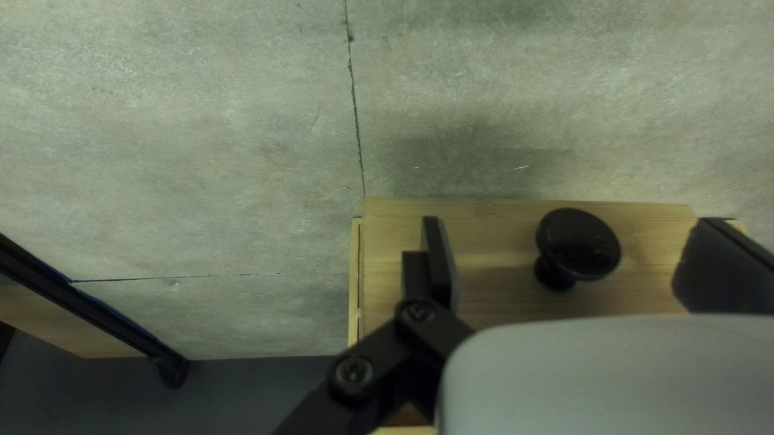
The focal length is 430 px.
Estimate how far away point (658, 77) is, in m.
0.24
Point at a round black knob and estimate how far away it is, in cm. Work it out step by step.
Location: (579, 247)
Edges: (538, 249), (620, 249)
Size in pixels = 620 - 538 = 82 px
Actual size ~ 2.9 cm
Depth = focal length * actual size / size in pixels = 430 * 2.9 / 82 = 15.2 cm
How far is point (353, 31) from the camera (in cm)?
21.2
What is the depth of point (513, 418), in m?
0.07
